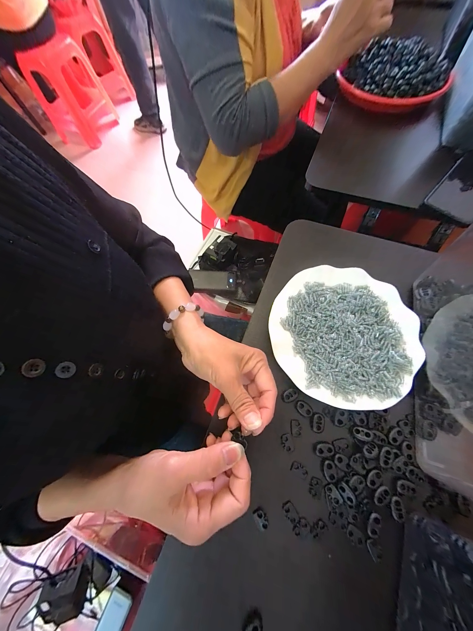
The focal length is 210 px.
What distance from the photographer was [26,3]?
1.171 m

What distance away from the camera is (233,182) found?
614mm

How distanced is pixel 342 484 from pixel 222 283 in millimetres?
534

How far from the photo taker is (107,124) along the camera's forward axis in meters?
1.879

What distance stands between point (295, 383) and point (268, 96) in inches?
21.66

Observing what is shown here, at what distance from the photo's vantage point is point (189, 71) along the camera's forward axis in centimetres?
43.7

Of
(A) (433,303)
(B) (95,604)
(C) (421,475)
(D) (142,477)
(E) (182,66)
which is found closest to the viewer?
(D) (142,477)

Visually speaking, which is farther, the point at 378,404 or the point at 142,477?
the point at 378,404

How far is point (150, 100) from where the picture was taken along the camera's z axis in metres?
1.637

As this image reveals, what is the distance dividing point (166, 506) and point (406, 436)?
263 millimetres

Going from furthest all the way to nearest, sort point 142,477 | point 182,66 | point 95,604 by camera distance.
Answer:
point 95,604 > point 182,66 > point 142,477

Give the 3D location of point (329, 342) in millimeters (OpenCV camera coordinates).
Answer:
(119, 35, 270)

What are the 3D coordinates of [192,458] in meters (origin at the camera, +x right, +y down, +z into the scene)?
(-0.038, 0.123, 0.182)

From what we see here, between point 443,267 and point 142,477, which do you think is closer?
point 142,477

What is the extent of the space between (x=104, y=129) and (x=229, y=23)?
7.521ft

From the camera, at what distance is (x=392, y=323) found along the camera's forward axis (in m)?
0.267

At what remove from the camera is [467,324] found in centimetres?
26.6

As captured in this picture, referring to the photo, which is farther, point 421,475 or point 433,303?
point 433,303

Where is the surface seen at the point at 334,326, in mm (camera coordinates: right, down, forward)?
(128, 14, 276)

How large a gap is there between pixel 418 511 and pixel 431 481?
1.31 inches

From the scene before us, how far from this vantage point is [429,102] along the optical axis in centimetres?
43.8

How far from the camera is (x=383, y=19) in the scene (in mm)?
401

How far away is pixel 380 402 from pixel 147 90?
2.394m
